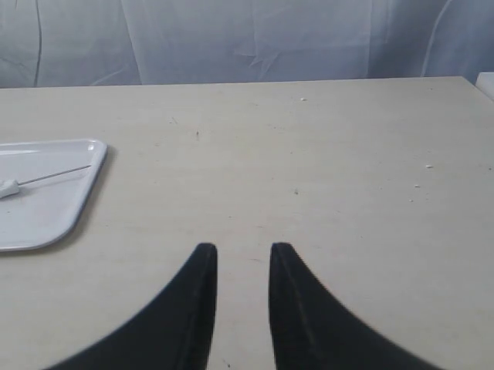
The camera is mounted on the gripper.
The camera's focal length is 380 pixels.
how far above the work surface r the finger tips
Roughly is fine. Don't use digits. Seventeen centimetres.
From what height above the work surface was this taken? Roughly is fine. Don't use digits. Twenty-six centimetres.
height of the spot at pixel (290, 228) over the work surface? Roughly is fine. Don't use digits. Zero centimetres.
